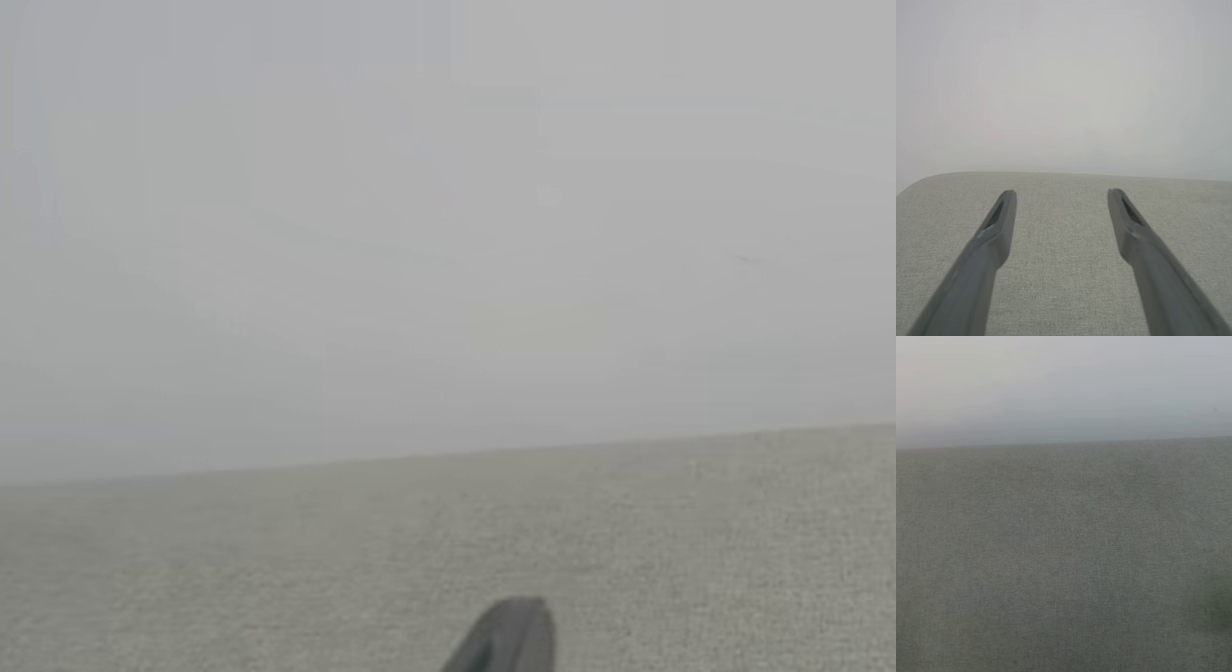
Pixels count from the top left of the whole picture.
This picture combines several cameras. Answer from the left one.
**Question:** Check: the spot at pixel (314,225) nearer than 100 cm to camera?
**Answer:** yes

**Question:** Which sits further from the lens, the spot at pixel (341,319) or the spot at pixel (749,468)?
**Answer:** the spot at pixel (341,319)

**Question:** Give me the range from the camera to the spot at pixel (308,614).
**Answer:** roughly 36.9 cm

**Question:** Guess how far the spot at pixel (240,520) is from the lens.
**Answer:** roughly 44.4 cm

